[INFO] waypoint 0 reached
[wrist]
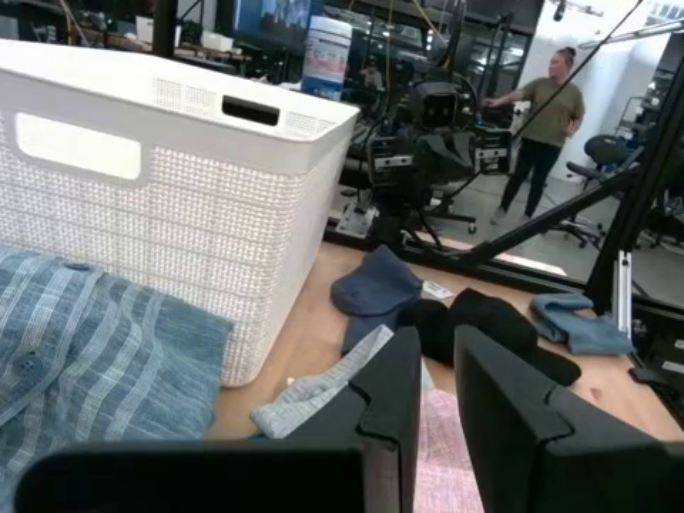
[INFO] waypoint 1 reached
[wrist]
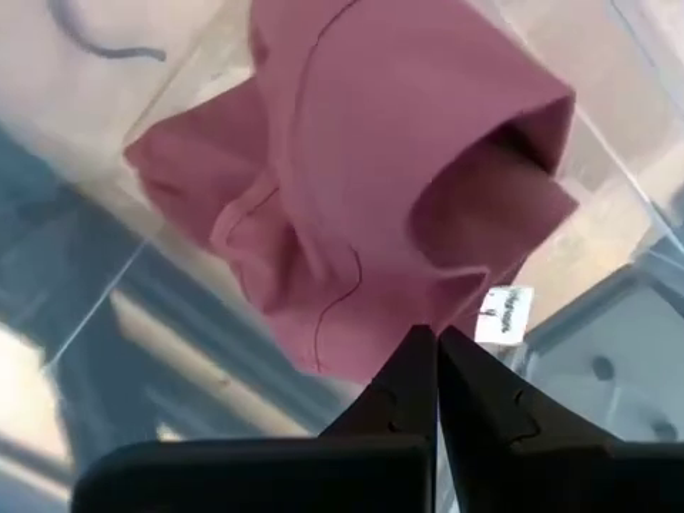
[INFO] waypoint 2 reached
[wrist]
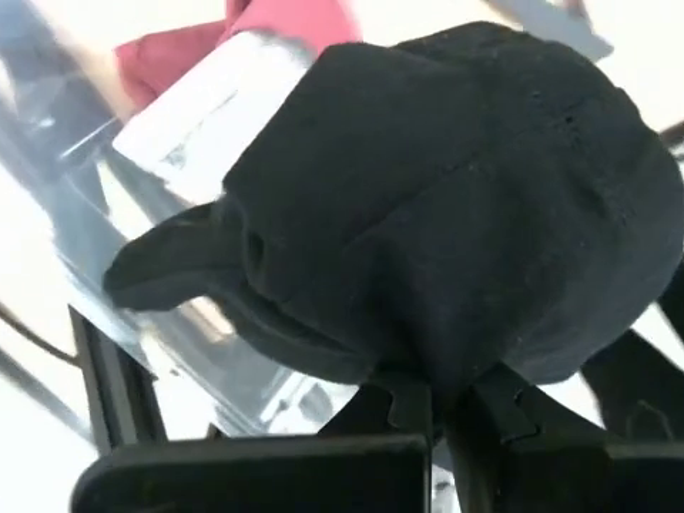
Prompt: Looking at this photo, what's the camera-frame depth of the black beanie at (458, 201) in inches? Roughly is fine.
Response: About 3 in.

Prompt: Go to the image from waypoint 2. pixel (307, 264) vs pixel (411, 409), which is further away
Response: Pixel (307, 264).

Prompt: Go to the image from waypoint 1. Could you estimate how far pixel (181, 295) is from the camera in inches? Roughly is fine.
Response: About 11 in.

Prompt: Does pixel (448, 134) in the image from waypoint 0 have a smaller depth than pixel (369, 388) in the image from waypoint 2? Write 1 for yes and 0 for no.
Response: 0

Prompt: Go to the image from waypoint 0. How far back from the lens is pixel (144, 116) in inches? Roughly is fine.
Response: About 12 in.

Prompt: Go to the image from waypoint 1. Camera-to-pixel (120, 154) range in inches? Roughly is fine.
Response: About 9 in.

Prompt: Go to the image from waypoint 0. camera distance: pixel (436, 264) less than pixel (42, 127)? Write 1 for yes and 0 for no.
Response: 0

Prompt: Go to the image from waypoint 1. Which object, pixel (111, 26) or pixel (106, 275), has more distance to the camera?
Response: Pixel (106, 275).

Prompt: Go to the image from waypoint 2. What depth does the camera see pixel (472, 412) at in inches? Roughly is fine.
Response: About 3 in.

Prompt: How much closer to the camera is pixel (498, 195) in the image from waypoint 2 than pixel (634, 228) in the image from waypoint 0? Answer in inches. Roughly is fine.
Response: 23 in.

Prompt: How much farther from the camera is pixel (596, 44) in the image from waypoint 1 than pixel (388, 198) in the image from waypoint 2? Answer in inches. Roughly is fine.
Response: 5 in.

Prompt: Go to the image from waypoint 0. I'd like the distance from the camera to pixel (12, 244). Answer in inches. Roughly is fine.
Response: About 14 in.

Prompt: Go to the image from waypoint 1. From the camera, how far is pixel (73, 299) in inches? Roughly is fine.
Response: About 11 in.

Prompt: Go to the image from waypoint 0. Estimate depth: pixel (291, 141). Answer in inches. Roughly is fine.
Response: About 12 in.

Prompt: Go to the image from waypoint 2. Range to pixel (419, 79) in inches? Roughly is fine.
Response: About 4 in.

